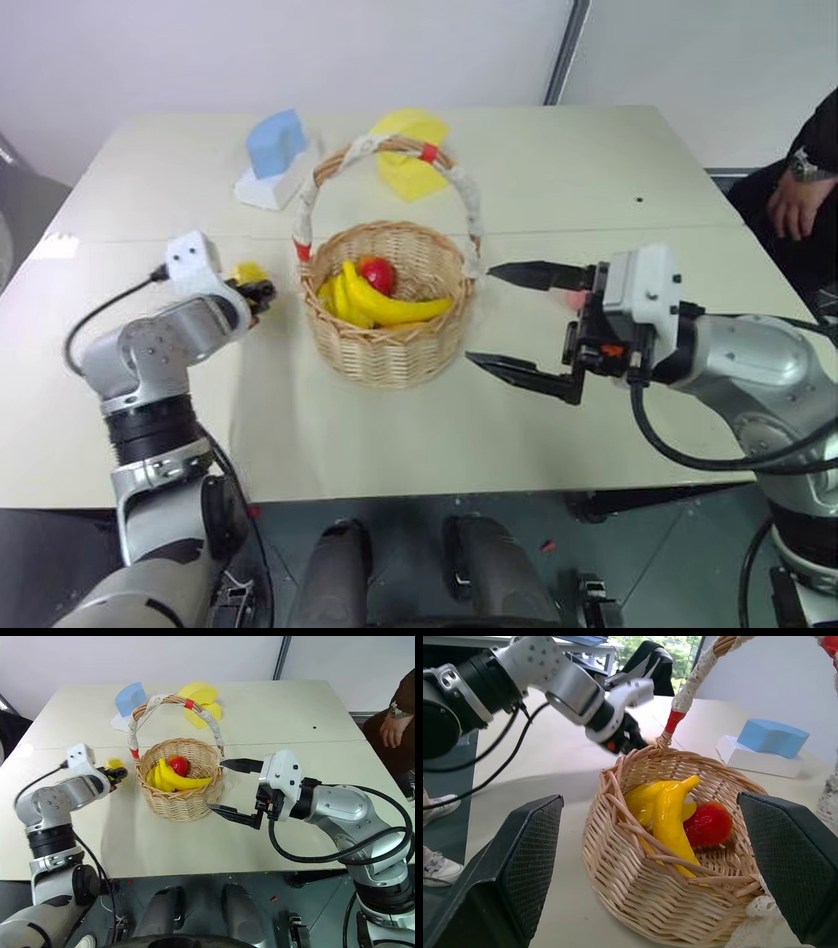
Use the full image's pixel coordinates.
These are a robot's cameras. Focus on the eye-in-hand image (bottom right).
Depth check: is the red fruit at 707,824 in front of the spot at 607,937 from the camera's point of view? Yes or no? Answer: no
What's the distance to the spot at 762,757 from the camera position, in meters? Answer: 0.515
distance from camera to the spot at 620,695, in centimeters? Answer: 32.5
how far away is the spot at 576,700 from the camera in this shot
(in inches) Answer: 11.1
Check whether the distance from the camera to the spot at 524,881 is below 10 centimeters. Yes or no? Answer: yes
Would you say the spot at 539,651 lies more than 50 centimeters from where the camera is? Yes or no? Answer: no
